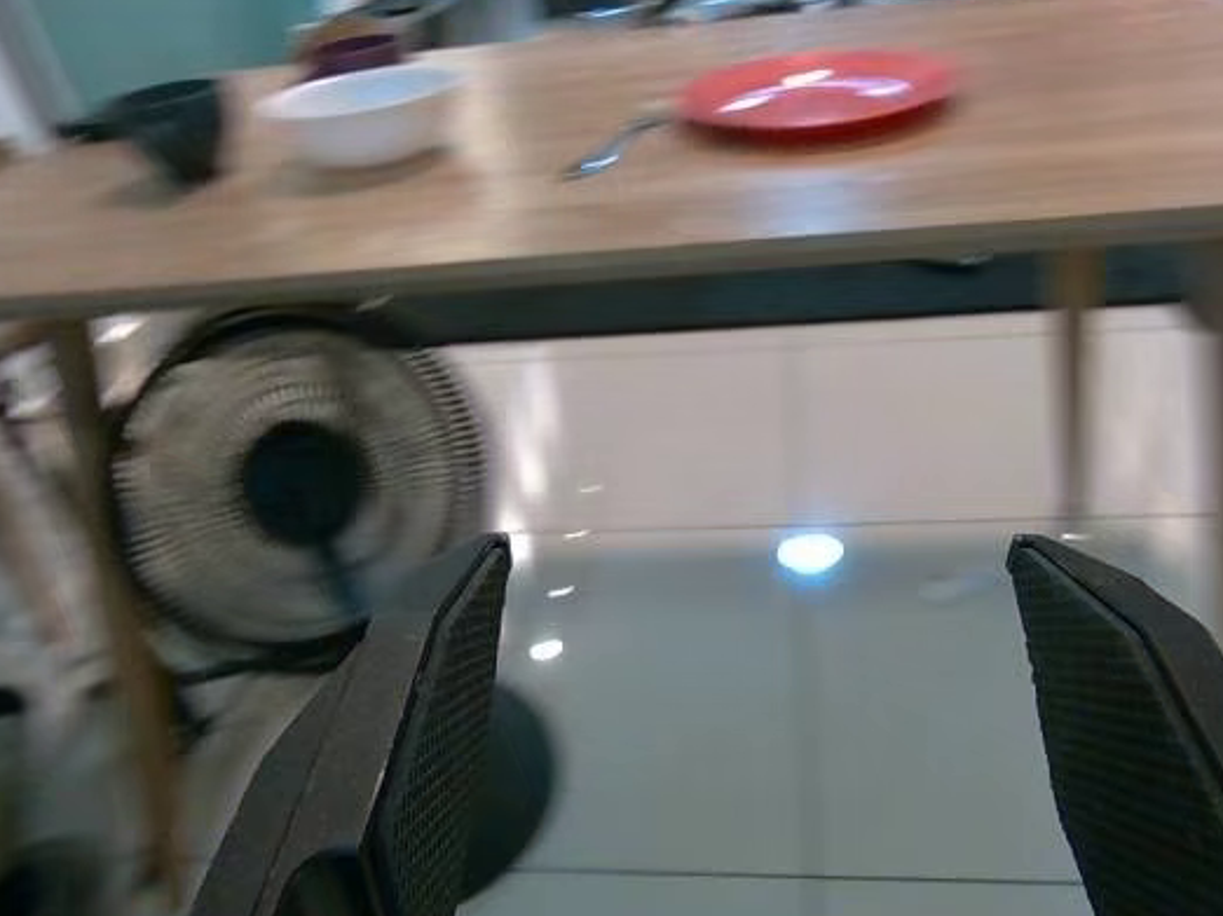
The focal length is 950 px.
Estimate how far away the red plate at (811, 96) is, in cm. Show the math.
Real span: about 18.9 cm
Edges: (677, 102), (951, 90)
Apparent span = sqrt((951 - 677)^2 + (102 - 90)^2) = 274 px
Distance from the camera = focal length * real span / apparent span = 950 * 18.9 / 274 = 65.5 cm
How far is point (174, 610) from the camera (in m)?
0.758
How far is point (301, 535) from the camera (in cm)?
77.9
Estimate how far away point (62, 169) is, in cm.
80.8
